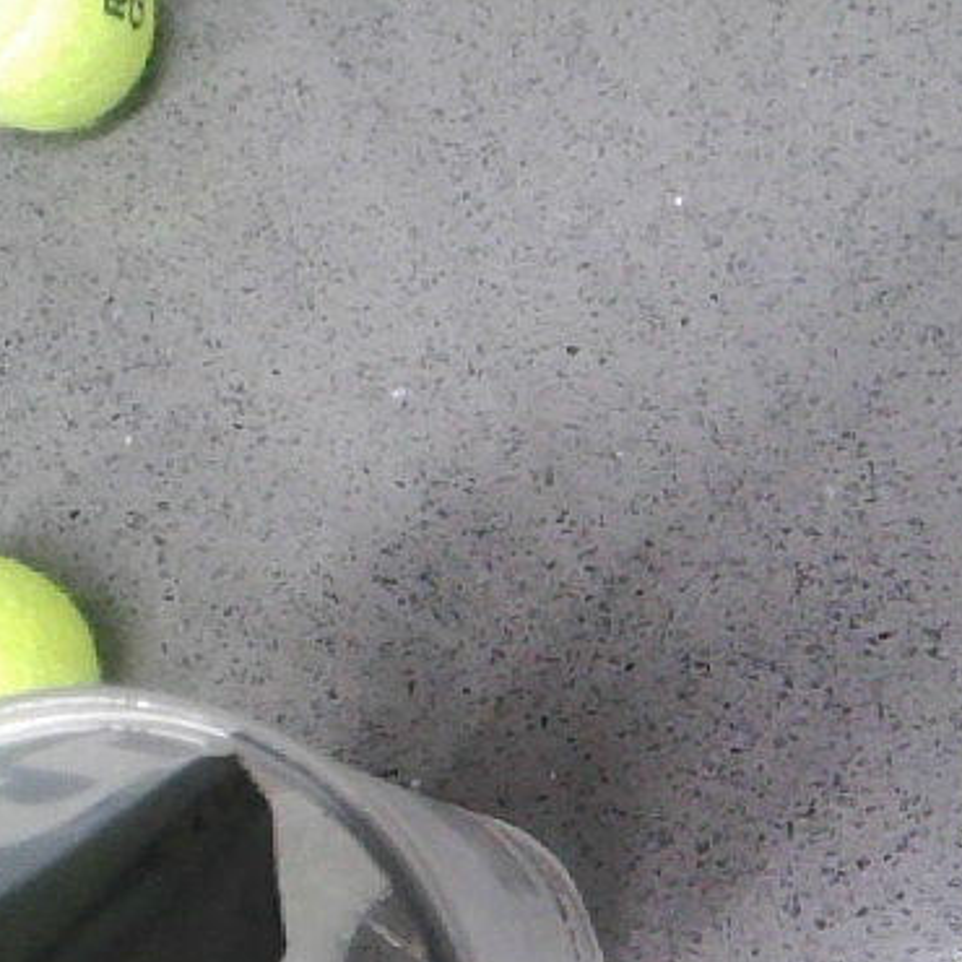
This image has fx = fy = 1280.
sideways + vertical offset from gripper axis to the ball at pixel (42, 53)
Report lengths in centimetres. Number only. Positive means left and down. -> 13.7, -7.4
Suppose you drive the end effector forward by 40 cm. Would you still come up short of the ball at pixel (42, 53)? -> Nope.
